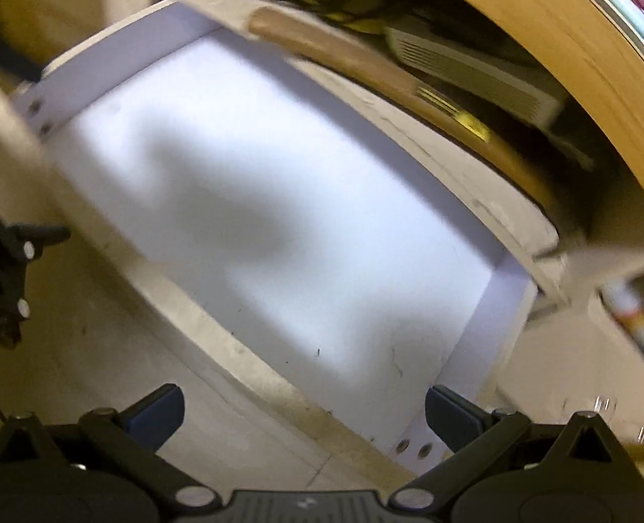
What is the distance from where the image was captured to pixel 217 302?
0.865ft

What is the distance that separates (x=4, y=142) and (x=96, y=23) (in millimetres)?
314

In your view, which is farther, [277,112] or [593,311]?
[277,112]

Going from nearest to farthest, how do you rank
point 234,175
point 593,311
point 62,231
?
point 62,231, point 593,311, point 234,175

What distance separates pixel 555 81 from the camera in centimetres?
22.0

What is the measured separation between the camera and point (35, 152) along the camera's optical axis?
16.7cm

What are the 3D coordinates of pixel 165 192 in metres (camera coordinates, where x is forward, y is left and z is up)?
(0.280, 0.125, 0.057)

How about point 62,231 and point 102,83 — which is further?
point 102,83

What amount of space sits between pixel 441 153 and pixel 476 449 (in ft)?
0.781

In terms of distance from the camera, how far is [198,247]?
273 mm

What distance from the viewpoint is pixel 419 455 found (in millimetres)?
227

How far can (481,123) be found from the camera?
258mm

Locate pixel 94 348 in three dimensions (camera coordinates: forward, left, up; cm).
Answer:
(28.4, 20.4, -7.4)

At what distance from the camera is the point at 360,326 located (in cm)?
29.0

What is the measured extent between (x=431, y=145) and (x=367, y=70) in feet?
0.240

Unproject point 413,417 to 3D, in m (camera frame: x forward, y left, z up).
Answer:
(0.278, -0.076, -0.124)

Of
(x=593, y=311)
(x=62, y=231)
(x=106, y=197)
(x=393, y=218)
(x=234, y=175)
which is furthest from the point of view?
(x=393, y=218)

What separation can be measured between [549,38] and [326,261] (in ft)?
0.749

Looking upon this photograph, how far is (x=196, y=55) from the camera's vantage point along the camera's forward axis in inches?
13.39

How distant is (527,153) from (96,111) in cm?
38.5

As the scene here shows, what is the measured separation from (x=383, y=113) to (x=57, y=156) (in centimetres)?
27.6

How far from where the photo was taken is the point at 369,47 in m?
0.285

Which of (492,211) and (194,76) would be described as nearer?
(492,211)
